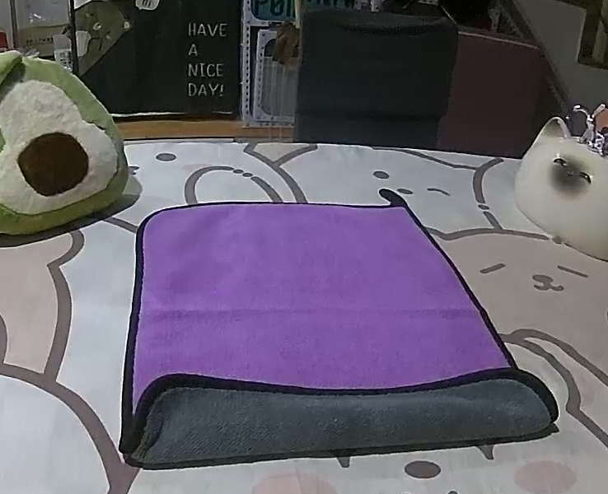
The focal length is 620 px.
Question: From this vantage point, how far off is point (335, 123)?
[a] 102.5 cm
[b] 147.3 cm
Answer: [b] 147.3 cm

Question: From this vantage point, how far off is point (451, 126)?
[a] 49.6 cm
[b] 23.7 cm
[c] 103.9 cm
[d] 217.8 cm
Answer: [d] 217.8 cm

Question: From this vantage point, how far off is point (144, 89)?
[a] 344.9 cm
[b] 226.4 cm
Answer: [b] 226.4 cm

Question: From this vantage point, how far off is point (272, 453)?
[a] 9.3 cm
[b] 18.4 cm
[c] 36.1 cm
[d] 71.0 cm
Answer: [c] 36.1 cm

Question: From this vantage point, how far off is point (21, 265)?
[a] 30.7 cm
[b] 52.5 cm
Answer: [b] 52.5 cm

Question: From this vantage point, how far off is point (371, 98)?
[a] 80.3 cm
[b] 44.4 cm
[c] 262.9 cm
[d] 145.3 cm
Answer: [d] 145.3 cm

